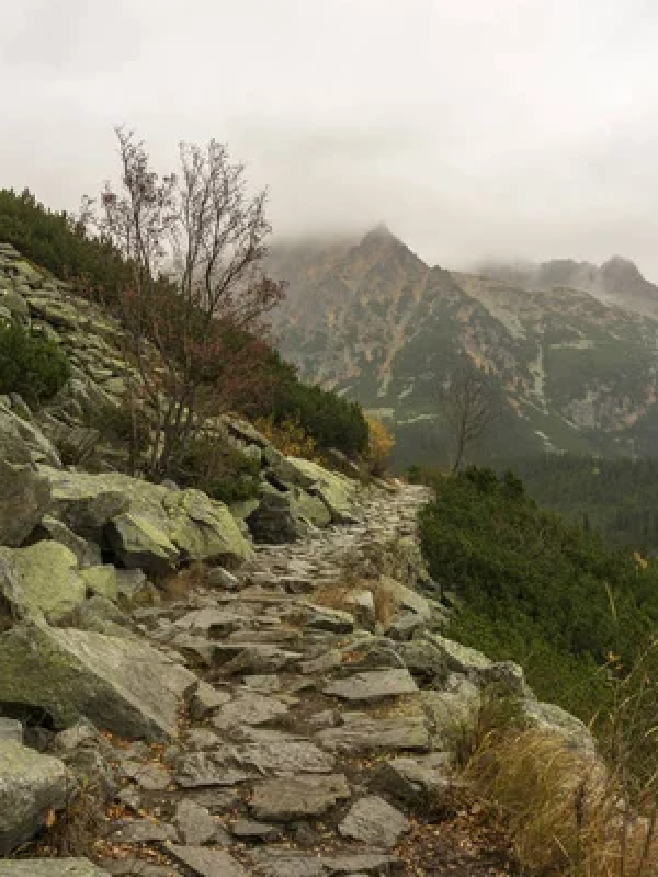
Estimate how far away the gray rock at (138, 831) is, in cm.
384.3
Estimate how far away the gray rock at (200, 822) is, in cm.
401.6
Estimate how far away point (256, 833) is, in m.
3.97
